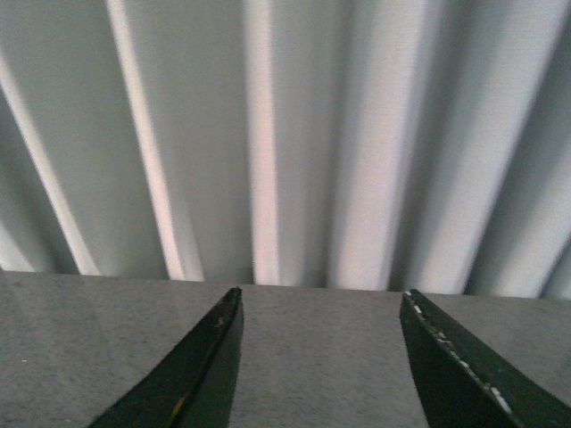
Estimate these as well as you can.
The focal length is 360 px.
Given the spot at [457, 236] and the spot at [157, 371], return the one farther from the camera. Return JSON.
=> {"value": "spot at [457, 236]"}
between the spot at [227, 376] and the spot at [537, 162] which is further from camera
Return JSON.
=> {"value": "spot at [537, 162]"}
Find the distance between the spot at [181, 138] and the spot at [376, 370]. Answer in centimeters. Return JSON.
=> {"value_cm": 34.8}
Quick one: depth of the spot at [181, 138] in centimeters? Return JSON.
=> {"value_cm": 42.3}
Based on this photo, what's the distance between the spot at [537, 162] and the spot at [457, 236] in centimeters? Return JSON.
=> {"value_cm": 12.1}
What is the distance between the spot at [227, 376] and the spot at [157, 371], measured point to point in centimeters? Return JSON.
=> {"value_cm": 2.2}
